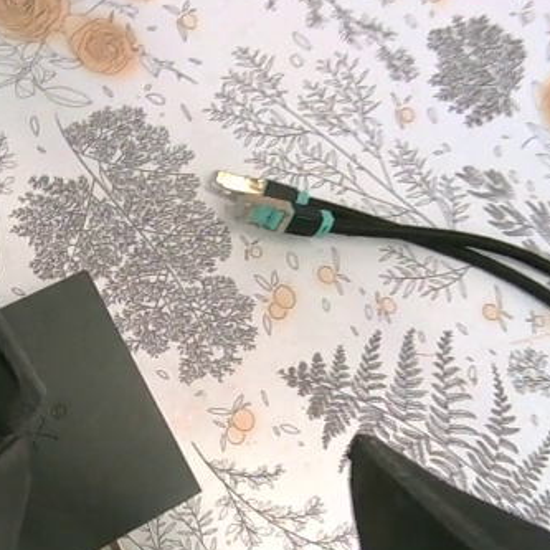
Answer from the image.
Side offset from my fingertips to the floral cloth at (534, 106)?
Right by 7.2 in

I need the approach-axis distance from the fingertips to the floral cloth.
9.7 in

